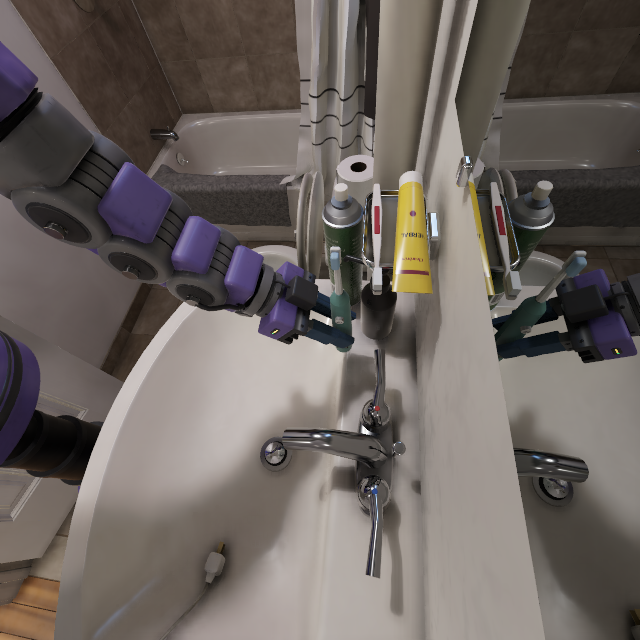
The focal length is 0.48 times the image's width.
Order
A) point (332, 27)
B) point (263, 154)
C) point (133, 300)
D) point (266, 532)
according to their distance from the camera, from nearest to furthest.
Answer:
1. point (266, 532)
2. point (332, 27)
3. point (133, 300)
4. point (263, 154)

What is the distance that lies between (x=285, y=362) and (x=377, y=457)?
0.297m

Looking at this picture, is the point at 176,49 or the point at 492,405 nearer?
the point at 492,405

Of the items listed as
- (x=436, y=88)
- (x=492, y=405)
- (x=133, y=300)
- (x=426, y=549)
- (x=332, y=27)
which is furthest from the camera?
(x=133, y=300)

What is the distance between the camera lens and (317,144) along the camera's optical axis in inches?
55.05

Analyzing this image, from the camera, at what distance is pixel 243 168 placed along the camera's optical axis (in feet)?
7.614

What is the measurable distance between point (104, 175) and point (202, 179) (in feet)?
5.448

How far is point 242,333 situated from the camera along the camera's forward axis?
2.218 ft

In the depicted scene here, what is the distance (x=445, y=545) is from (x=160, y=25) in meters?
2.525

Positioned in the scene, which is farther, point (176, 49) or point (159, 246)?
point (176, 49)

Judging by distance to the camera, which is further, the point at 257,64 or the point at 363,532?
the point at 257,64

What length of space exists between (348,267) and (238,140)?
2.114 m

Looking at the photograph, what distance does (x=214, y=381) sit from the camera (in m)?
0.655

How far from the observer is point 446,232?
1.225 ft

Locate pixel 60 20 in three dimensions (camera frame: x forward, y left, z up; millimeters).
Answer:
(1313, 1055, 1218)

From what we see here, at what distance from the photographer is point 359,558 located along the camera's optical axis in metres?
0.419

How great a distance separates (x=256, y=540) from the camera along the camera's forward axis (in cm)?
52.5

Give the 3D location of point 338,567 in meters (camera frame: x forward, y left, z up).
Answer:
(0.417, -0.024, -0.319)

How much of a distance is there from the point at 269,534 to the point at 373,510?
245mm

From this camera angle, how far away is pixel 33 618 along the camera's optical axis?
1189mm

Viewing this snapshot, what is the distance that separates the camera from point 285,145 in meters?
2.181

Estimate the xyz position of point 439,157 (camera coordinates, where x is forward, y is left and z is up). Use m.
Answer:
(0.438, -0.162, 0.220)

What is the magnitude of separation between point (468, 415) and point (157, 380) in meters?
0.541
